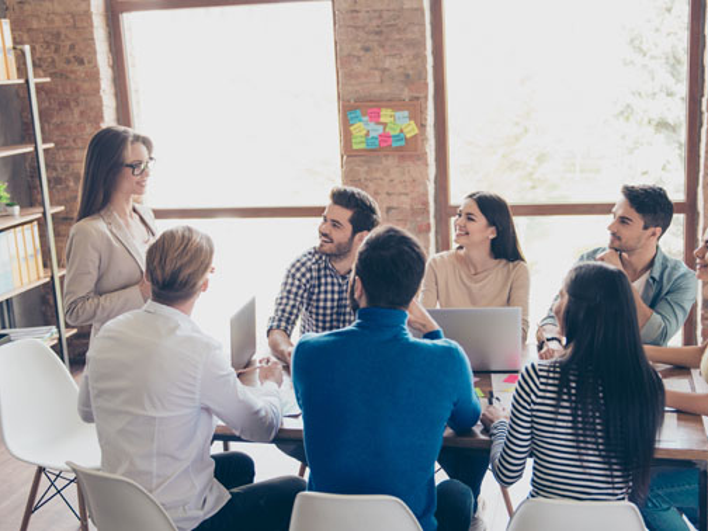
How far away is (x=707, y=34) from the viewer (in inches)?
175

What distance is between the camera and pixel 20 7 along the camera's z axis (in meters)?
5.38

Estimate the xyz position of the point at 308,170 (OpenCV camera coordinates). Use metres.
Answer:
(-0.29, -0.61, 5.37)

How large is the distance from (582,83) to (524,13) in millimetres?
531

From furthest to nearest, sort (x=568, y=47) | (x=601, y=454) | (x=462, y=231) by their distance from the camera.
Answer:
(x=568, y=47), (x=462, y=231), (x=601, y=454)

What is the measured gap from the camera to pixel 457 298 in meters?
3.56

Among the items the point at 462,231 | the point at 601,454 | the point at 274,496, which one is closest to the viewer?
the point at 601,454

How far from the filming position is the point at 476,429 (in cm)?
248

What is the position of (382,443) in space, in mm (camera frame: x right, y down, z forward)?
(73, 446, 2100)

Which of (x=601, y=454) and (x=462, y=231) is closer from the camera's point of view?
(x=601, y=454)

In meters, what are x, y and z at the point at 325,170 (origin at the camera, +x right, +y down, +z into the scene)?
(-0.18, -0.60, 5.35)

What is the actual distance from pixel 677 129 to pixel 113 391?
3706 millimetres

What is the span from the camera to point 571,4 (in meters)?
4.79

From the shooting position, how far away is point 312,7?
204 inches

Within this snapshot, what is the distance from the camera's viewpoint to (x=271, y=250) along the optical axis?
553 centimetres

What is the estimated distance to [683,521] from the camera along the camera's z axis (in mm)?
2642

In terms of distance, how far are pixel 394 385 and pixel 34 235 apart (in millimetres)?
3733

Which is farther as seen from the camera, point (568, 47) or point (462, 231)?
point (568, 47)

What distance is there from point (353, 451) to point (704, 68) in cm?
355

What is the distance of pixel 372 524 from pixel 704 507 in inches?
41.0

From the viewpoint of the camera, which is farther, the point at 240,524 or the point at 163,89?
the point at 163,89

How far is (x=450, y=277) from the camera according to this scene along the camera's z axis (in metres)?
3.56

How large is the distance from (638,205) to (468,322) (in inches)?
37.7
